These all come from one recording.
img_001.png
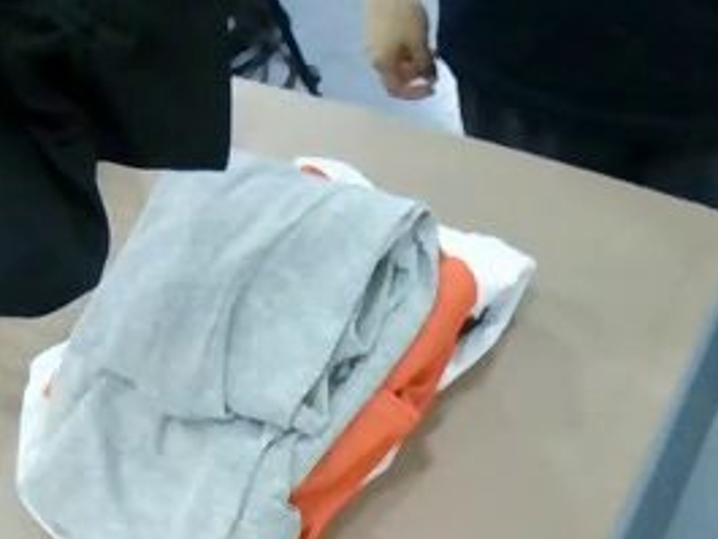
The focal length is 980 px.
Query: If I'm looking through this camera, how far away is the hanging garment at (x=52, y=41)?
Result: 13.5 in
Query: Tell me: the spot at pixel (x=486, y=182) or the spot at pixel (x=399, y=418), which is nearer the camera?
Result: the spot at pixel (x=399, y=418)
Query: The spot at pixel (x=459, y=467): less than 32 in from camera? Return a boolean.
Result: true
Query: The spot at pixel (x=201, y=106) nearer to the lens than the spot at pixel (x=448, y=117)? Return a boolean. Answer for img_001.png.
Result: true
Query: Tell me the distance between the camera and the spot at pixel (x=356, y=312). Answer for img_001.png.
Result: 19.3 in
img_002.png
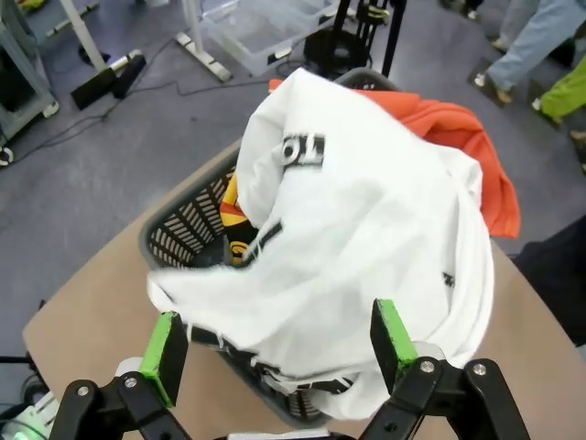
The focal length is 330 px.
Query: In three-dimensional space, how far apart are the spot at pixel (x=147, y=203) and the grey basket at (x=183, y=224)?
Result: 45.8 in
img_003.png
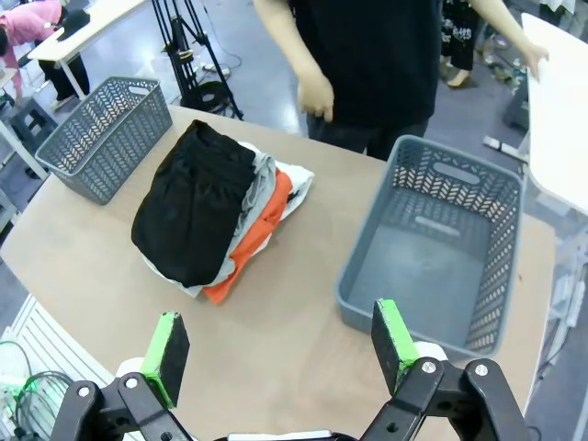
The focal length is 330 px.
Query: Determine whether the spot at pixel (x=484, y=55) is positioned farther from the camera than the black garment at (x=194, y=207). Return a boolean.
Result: true
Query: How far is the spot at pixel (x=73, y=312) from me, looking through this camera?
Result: 21.4 in
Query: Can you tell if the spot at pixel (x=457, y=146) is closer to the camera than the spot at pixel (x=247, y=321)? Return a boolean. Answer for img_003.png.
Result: false
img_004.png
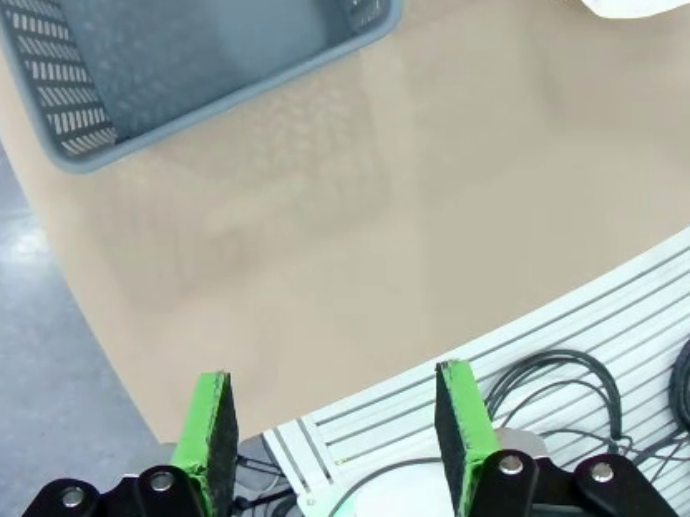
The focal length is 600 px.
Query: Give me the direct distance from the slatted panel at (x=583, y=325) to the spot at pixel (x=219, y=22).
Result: 20.7 in
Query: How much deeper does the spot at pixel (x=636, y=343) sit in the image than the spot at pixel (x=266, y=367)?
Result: 7.9 in
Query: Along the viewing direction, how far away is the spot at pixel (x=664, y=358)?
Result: 27.8 in
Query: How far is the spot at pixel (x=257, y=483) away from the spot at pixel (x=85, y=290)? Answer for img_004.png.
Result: 45.5 in
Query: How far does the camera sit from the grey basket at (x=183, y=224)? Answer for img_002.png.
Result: 12.3 in
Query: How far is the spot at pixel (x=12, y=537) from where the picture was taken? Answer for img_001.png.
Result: 23.2 in
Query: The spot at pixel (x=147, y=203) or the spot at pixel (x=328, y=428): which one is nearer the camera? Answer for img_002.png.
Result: the spot at pixel (x=328, y=428)
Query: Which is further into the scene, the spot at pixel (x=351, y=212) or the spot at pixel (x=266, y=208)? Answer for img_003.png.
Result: the spot at pixel (x=351, y=212)
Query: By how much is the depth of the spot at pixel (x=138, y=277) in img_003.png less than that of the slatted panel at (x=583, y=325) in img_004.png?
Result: 4.2 in
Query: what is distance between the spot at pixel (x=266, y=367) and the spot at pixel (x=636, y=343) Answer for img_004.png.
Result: 18.7 in
